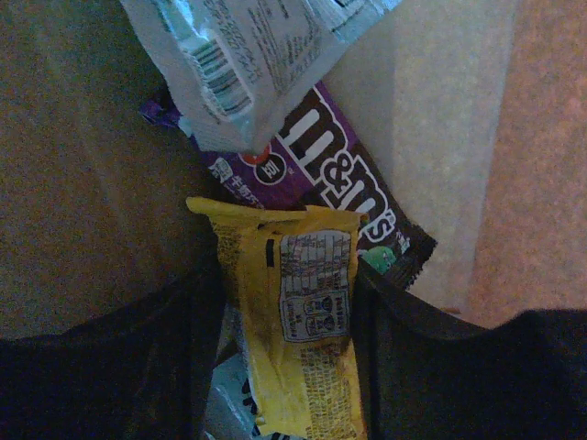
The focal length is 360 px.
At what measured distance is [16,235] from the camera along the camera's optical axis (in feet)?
0.28

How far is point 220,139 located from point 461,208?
112mm

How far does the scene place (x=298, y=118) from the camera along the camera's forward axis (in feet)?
0.37

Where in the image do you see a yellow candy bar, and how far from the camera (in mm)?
(293, 311), 109 mm

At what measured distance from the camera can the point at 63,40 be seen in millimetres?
85

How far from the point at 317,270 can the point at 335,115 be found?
5.3 cm

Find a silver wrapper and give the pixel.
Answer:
(248,63)

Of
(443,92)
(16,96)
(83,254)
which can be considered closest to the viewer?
(16,96)

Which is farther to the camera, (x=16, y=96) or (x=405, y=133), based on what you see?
(x=405, y=133)

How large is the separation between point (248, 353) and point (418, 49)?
0.371ft

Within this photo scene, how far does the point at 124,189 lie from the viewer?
0.11 metres

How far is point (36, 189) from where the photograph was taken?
0.279ft

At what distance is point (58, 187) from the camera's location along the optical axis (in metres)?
0.09

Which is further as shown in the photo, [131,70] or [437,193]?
[437,193]

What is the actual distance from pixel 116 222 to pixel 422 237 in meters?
0.12

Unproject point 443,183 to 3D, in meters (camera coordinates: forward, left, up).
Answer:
(0.147, -0.058, 0.014)

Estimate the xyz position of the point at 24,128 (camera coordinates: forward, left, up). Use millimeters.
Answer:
(81, 63, 20)

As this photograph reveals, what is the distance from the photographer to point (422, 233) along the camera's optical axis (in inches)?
6.29

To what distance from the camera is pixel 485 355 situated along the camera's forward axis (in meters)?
0.03
